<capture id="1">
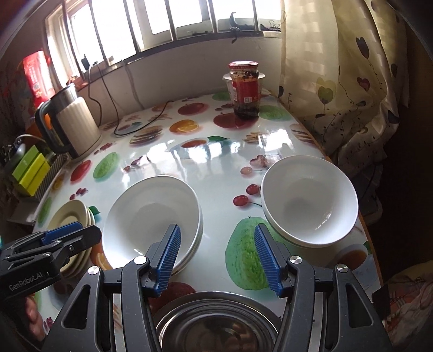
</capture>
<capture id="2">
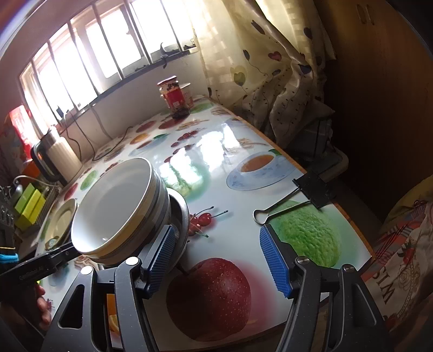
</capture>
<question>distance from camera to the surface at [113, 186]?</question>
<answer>165 mm</answer>
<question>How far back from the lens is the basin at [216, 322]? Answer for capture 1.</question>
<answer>121 mm</answer>
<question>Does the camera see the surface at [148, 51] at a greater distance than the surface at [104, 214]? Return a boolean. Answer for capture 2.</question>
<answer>true</answer>
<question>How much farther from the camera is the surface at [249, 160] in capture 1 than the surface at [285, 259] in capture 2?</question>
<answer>202 mm</answer>
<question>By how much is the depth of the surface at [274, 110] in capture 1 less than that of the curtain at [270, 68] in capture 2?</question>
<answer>69 mm</answer>
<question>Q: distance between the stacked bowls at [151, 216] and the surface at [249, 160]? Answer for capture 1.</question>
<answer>182 mm</answer>
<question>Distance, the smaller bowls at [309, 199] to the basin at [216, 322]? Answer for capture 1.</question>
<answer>173 mm</answer>
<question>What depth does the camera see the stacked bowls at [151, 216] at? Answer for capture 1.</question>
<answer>169 mm</answer>
